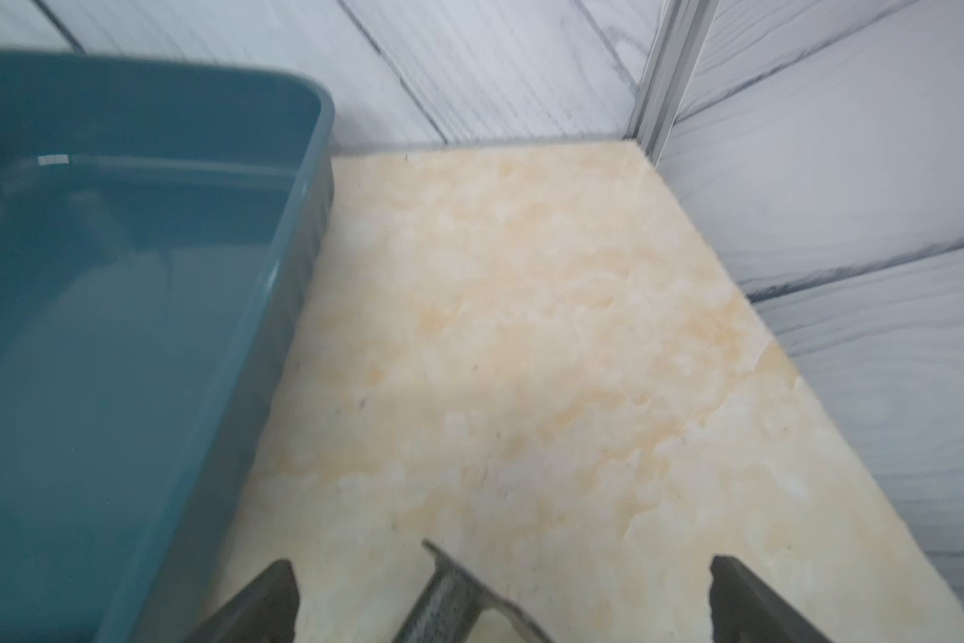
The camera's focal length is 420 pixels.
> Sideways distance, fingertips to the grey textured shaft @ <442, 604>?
left 2.3 cm
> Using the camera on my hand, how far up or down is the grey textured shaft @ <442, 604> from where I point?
down 5.4 cm
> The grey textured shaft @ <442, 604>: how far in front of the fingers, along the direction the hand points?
~2.5 cm
